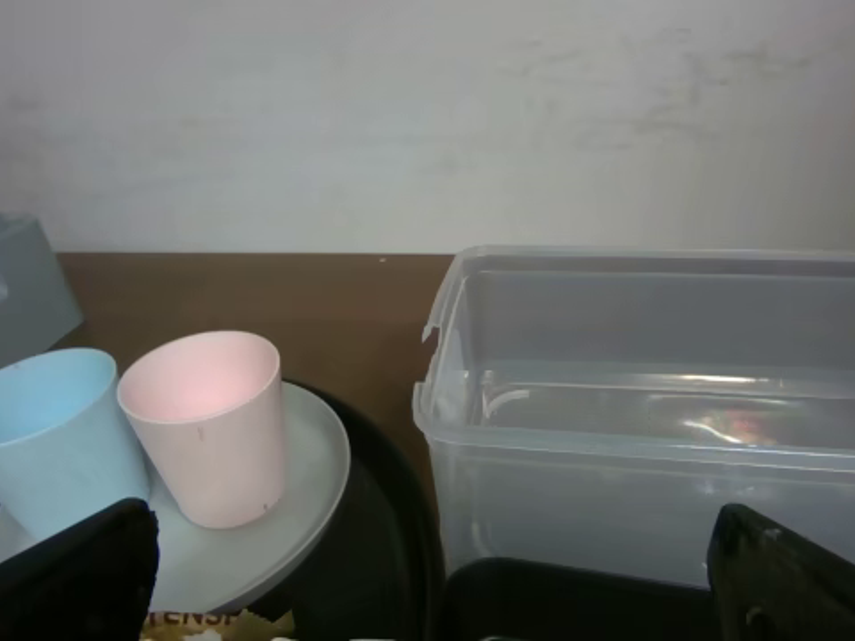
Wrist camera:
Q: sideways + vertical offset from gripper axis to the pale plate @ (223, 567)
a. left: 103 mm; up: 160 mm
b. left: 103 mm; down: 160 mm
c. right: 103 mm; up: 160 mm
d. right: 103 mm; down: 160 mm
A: b
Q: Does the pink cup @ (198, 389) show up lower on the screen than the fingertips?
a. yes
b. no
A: b
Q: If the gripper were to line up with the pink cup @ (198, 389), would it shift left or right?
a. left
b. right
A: a
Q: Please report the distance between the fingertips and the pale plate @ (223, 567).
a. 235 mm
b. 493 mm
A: a
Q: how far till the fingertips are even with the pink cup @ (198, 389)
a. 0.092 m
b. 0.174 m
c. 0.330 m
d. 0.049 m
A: b
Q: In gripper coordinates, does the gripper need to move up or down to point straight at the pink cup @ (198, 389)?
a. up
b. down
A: b
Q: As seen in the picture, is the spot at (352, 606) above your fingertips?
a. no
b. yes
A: a
